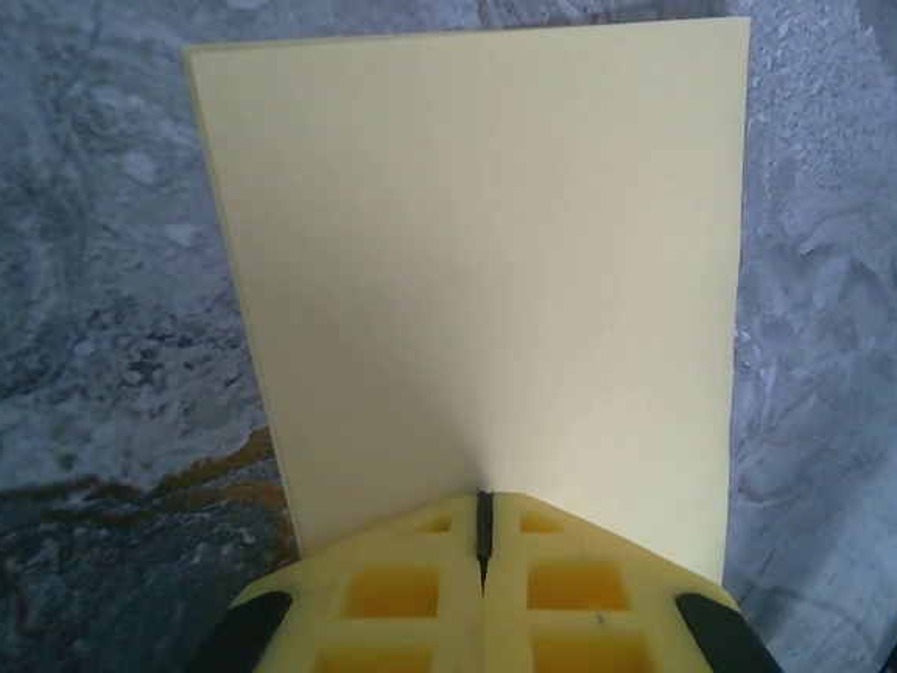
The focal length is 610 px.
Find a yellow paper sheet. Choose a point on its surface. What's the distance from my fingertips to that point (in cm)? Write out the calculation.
Where the fingertips would meet: pixel (480, 530), depth: about 9.3 cm
Yellow paper sheet: pixel (480, 225), depth: about 8.2 cm
Ahead = object depth - fingertip depth = 8.2 - 9.3 = -1.1 cm
Right of the fingertips: about 0.0 cm
Down from the fingertips: about -4.5 cm
Total distance = sqrt(ahead^2 + right^2 + down^2) = sqrt((-1.1)^2 + 0.0^2 + (-4.5)^2) = 4.6 cm
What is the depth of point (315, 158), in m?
0.065
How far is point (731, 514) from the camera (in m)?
0.163
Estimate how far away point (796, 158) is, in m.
0.140
